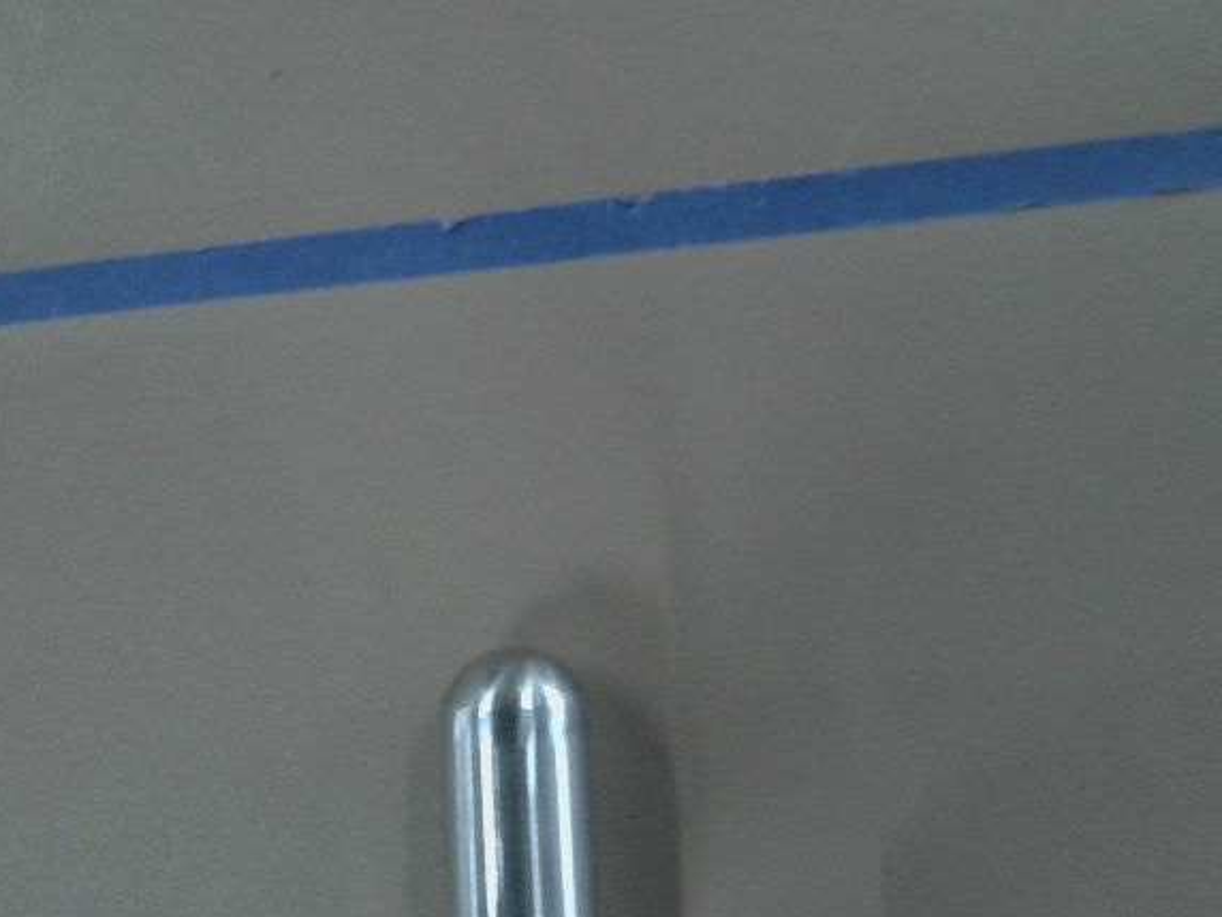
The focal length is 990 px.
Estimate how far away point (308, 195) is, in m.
0.18
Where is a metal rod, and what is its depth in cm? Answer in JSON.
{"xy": [518, 717], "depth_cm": 17.1}
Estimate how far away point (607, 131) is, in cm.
17.4
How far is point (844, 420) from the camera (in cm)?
17.1
